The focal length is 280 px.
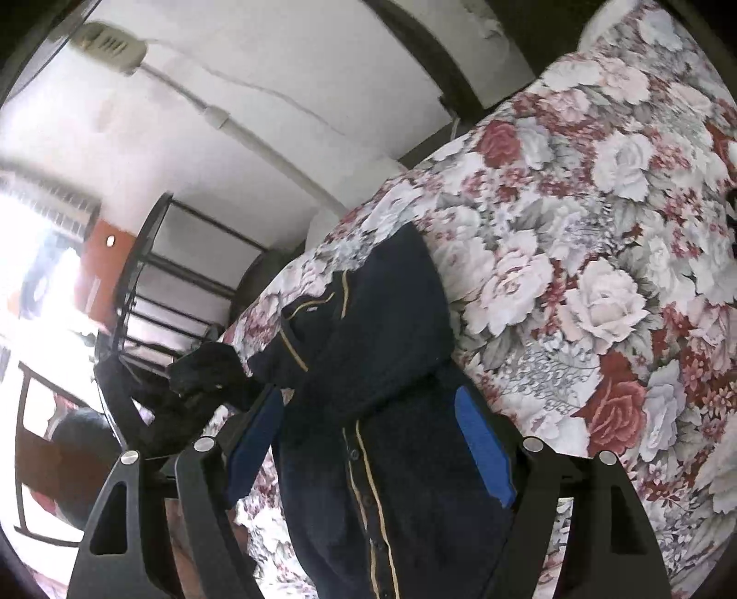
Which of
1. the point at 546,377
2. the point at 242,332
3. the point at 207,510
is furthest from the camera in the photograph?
the point at 242,332

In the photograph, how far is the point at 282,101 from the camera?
1.656ft

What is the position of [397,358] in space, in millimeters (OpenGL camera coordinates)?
(28, -47, -294)

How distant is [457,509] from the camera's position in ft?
0.657

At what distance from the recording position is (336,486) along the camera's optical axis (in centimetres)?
30.0

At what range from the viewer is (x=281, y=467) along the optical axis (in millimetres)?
363

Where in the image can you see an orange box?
[99, 267]

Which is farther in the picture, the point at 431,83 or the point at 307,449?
the point at 431,83

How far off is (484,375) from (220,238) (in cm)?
88.1

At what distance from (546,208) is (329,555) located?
0.464 metres

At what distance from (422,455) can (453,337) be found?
0.117 metres

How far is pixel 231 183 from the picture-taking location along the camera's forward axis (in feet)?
2.256

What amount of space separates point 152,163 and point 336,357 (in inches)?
30.61

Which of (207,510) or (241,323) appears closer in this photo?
(207,510)

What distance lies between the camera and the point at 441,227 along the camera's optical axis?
28.3cm

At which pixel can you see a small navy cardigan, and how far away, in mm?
(368, 414), 305 mm

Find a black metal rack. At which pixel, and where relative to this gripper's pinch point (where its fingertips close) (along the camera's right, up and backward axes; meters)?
(133, 273), offset (-0.582, 0.133, -0.380)

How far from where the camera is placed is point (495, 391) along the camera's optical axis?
0.228 m

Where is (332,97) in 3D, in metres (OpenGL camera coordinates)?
(-0.089, 0.499, -0.513)

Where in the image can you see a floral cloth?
[599,276]

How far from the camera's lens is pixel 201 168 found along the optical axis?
619 millimetres
